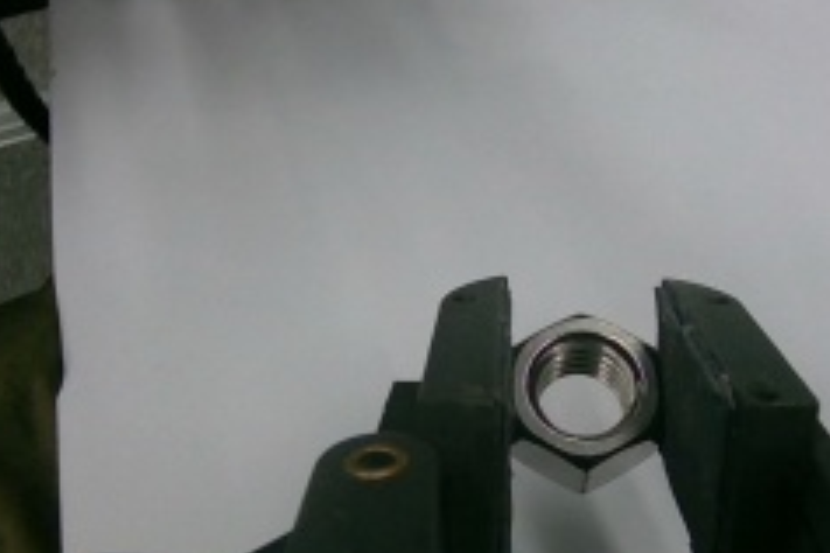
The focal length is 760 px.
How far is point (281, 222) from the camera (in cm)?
16.9
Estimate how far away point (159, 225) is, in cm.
17.0
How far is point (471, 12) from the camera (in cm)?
20.7
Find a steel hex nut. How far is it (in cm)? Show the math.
Pixel: (579, 348)
Endpoints: (582, 491), (589, 316)
Apparent span = sqrt((589 - 582)**2 + (491 - 316)**2) = 175 px
True span ~ 2.2 cm
Distance = focal length * true span / apparent span = 760 * 2.2 / 175 = 9.6 cm
